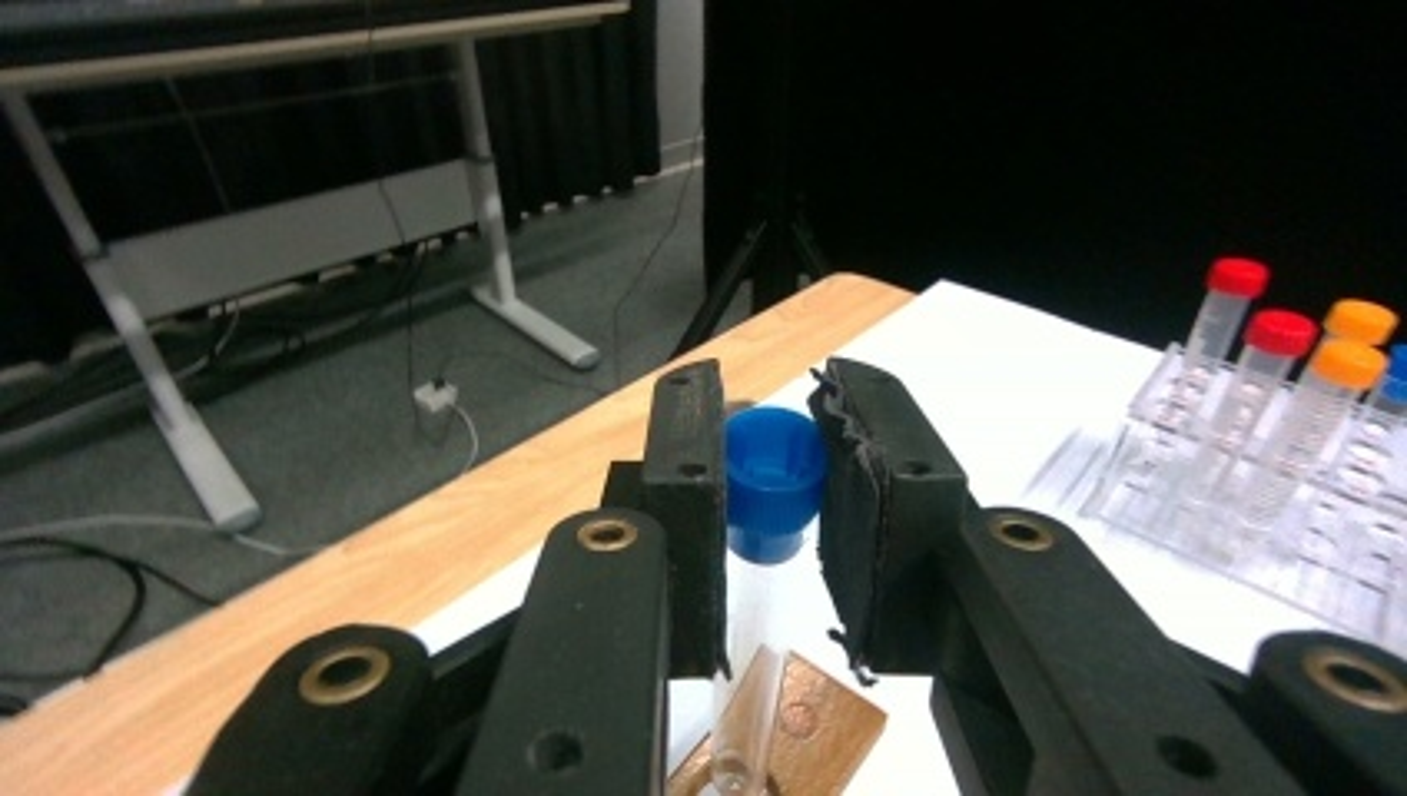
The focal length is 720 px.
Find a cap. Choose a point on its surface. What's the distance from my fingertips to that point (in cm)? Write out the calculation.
Where the fingertips would meet: pixel (764, 447), depth ≈ 11.4 cm
Cap: pixel (774, 442), depth ≈ 9.8 cm
Forward = object depth - fingertip depth = 9.8 - 11.4 = -1.6 cm
Right of the fingertips ≈ 0.0 cm
Down from the fingertips ≈ -0.2 cm
Distance = sqrt(forward^2 + right^2 + down^2) = sqrt((-1.6)^2 + 0.0^2 + (-0.2)^2) = 1.6 cm
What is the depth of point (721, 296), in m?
1.573
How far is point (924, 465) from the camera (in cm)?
7.6
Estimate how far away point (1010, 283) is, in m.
1.145
